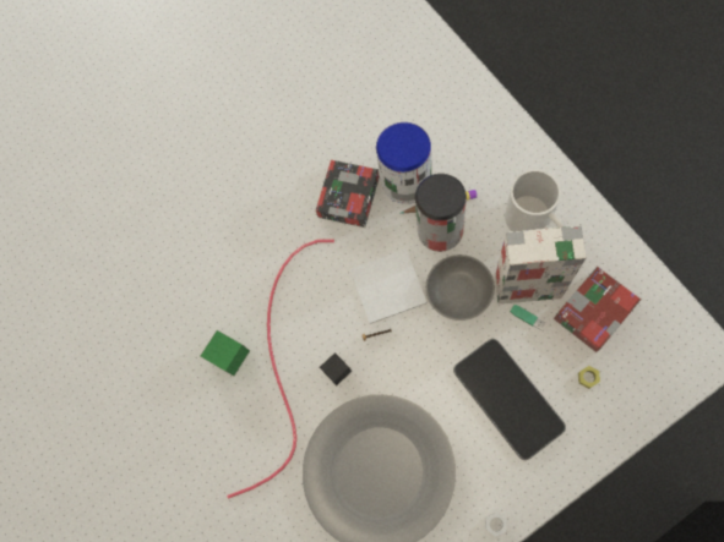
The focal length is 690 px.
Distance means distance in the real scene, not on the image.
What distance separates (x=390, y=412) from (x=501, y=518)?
0.637 feet

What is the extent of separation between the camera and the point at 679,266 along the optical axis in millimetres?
1561

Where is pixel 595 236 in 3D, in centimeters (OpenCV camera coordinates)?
(33.1, -4.9, 96.4)

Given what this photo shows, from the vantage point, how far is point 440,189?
88.0cm

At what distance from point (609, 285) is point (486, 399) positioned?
225 millimetres

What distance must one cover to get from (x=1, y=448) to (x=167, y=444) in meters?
0.23

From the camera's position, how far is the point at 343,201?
993mm

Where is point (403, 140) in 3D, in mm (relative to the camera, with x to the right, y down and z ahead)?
(56, -173, 921)

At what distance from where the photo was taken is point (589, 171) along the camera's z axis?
65.29 inches

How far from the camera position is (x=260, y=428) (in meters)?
0.93

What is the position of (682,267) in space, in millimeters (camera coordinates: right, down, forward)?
(741, -9, 1559)

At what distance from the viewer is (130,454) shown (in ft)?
3.07

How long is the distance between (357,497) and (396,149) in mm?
458

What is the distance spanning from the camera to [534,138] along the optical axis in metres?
1.02

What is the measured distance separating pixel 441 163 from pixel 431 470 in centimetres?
44.4

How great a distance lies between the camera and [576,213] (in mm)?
978

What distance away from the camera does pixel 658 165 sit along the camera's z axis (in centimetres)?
164.5

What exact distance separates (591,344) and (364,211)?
362 millimetres
